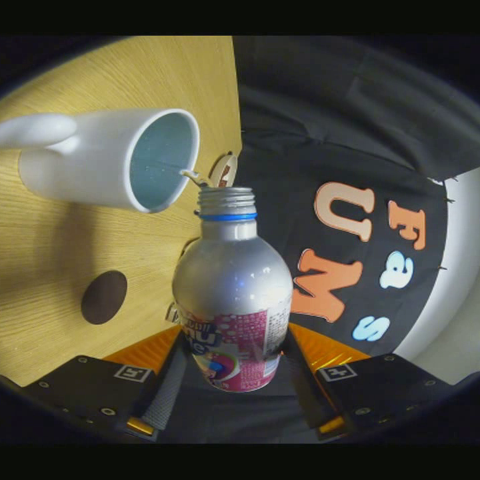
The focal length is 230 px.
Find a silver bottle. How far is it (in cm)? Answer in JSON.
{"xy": [233, 287], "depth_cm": 9.2}
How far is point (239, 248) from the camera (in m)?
0.101
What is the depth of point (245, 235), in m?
0.103
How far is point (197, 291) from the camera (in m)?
0.095
